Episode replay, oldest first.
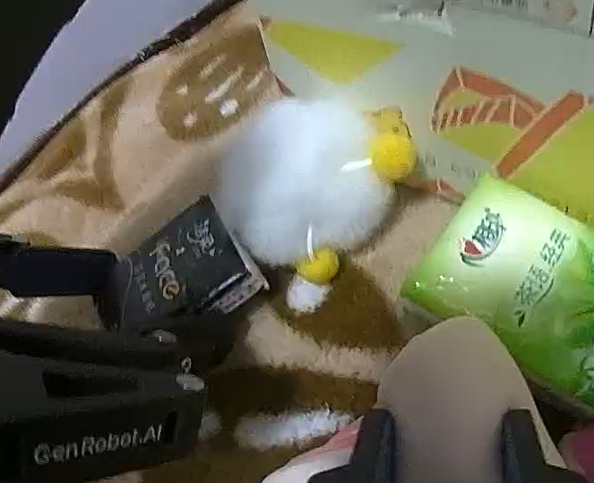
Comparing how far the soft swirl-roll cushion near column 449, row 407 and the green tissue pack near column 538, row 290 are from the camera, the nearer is the soft swirl-roll cushion.
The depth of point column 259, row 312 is 8.3 inches.
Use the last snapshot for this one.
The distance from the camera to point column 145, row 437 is 4.5 inches.
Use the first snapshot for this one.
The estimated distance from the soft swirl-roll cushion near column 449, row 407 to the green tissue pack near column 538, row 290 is 2.1 inches.
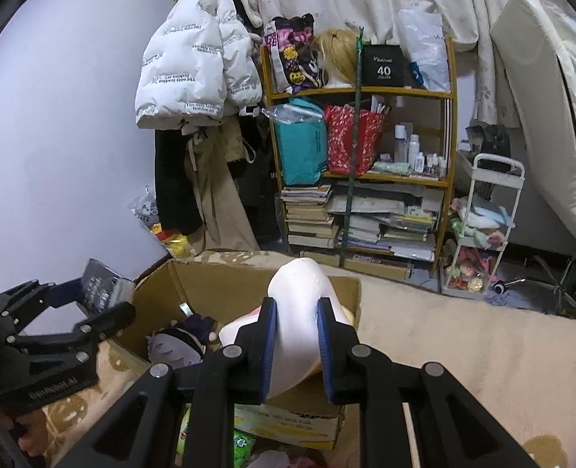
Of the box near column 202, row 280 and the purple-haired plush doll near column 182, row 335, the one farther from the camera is the box.
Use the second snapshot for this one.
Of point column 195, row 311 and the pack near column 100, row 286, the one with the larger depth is point column 195, row 311.
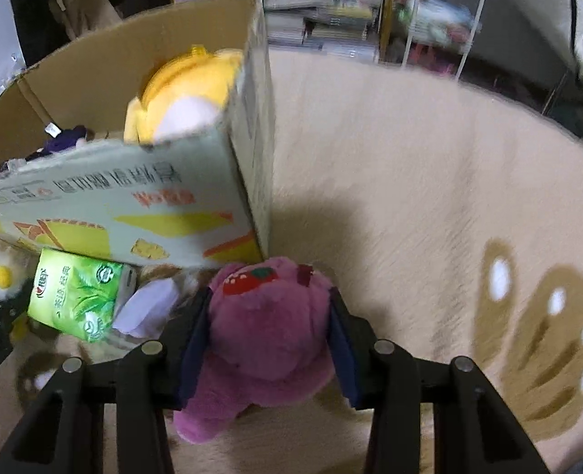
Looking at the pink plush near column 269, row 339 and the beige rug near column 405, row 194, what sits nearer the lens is the pink plush.
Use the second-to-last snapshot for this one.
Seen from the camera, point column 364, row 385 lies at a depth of 2.3 inches.
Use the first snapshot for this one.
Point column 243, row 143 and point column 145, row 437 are 4.4 inches apart.
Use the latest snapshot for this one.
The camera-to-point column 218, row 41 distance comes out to 6.1 inches.
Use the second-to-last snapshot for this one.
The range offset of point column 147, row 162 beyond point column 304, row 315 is 34.7 inches.
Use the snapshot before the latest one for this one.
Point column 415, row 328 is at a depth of 11.1 inches.
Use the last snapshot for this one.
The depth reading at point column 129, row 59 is 6.1 inches.
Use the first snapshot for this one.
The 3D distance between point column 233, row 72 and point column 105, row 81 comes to 34.2 inches.
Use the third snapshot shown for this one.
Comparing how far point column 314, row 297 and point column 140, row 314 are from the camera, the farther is point column 140, row 314.
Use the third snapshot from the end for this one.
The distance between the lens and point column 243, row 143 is 7.7 inches.
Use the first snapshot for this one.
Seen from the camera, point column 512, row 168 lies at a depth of 6.6 inches.
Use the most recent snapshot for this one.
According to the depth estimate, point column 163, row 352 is 2.8 inches from the camera.
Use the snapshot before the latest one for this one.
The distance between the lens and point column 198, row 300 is 12.4 inches.
